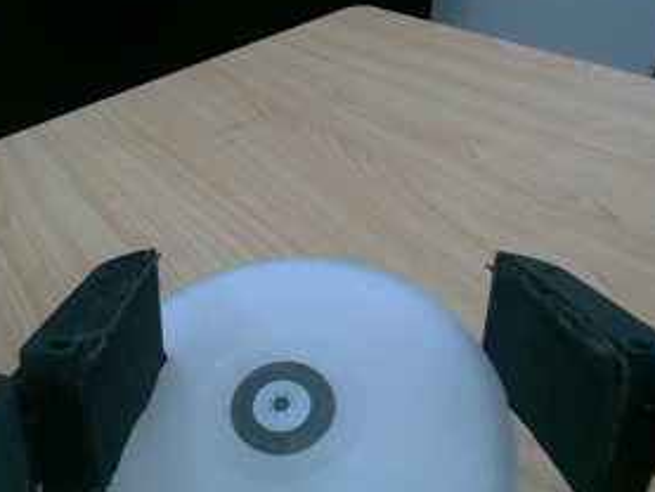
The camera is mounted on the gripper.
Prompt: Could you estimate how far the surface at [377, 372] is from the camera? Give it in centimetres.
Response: The depth is 8.6 cm.

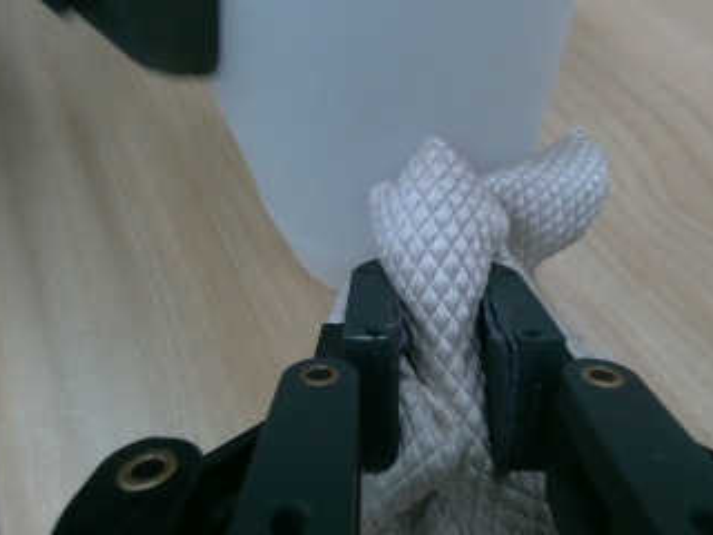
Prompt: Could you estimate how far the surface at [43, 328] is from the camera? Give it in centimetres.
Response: The depth is 16.8 cm.

